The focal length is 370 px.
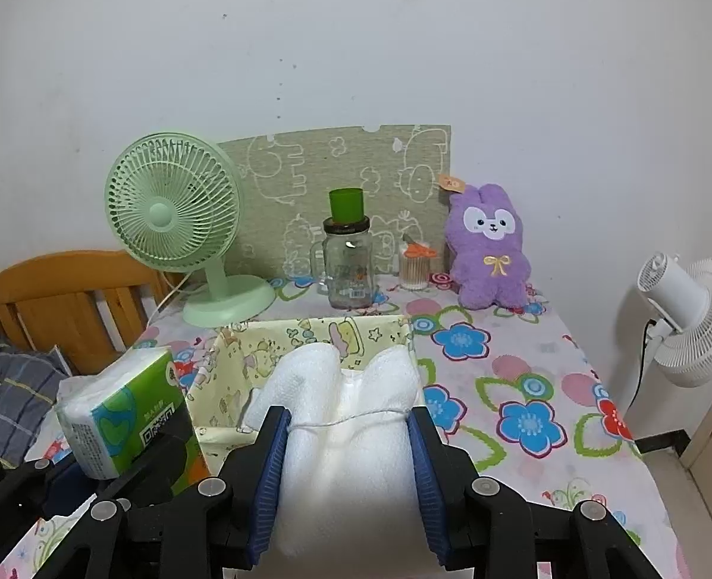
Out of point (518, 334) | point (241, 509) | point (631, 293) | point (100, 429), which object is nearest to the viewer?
point (241, 509)

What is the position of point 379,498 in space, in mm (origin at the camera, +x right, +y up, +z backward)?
(7, -58, -90)

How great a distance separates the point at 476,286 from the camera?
55.3 cm

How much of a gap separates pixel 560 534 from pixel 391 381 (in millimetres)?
75

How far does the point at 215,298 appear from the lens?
0.612 meters

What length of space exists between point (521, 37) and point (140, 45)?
0.718 meters

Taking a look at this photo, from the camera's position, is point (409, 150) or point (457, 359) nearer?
point (457, 359)

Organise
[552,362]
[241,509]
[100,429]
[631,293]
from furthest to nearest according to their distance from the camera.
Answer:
[631,293]
[552,362]
[100,429]
[241,509]

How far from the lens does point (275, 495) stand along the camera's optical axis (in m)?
0.086

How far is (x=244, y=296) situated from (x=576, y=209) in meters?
0.657

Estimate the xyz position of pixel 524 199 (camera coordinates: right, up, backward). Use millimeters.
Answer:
(318, 176, -632)

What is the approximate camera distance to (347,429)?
0.353 feet

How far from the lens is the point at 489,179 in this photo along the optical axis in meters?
0.623

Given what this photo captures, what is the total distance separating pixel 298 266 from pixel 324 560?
0.657 meters

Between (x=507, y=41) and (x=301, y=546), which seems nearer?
(x=301, y=546)

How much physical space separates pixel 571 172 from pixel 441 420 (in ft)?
1.799

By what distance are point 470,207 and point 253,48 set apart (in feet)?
1.562

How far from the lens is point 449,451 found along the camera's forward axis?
89mm

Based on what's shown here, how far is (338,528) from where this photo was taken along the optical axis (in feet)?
0.286

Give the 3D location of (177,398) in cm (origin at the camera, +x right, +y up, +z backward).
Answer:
(-7.2, -4.3, -13.0)

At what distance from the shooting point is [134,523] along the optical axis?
0.059 m

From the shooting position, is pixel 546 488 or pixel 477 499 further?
pixel 546 488

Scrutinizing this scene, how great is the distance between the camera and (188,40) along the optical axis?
0.521 meters
